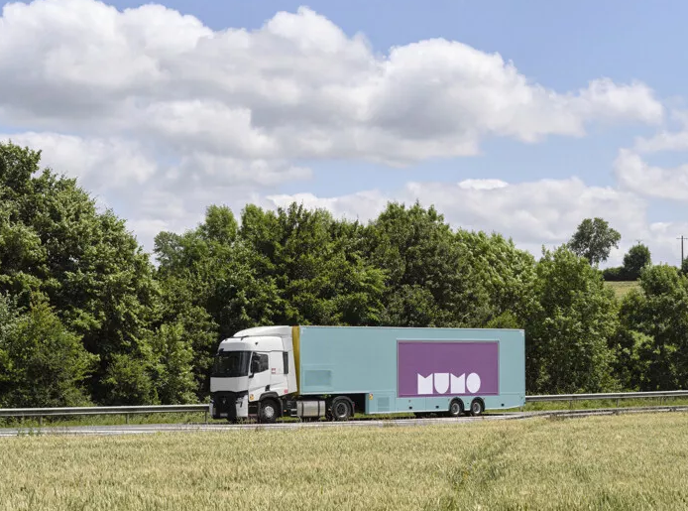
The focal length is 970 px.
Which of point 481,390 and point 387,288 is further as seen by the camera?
point 387,288

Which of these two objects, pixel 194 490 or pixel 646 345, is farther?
pixel 646 345

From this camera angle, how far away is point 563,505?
9.99m

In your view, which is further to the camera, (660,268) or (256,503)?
(660,268)

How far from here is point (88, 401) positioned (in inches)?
1916

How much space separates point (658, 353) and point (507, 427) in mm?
40572

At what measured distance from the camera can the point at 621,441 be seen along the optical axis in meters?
22.0

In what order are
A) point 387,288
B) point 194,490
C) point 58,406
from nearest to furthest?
point 194,490 → point 58,406 → point 387,288

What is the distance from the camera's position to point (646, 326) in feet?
232

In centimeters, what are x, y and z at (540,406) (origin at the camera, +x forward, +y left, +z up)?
(5397, -1108, -848)

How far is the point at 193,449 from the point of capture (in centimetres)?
2192

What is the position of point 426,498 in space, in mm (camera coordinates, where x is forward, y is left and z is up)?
(10772, -926, -2682)

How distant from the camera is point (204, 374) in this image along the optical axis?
2322 inches

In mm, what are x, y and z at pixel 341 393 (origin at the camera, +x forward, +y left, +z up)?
(41477, 57, -5836)

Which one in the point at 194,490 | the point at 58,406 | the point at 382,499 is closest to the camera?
the point at 382,499

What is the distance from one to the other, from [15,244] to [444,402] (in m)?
23.2

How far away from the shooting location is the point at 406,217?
233 ft

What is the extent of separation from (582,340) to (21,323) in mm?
39870

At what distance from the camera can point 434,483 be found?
12747 millimetres

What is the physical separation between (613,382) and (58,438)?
4929 centimetres

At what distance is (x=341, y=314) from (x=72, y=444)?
1501 inches

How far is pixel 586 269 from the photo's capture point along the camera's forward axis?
235ft

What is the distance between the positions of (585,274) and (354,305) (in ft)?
63.1
